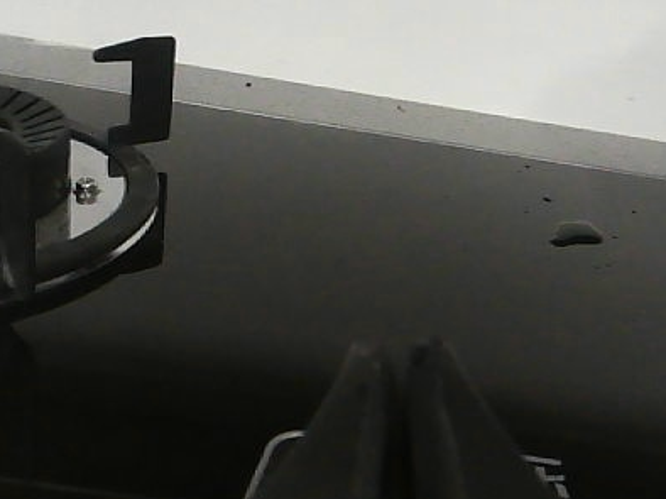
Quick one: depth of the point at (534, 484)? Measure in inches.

3.1 inches.

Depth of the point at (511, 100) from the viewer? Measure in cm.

55.7 centimetres.

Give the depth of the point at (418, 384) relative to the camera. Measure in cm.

10.1 centimetres.

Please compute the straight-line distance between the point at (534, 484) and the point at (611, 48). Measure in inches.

20.0 inches.

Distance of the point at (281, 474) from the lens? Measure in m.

0.081 metres.

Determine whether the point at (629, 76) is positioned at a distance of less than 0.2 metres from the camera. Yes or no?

No.

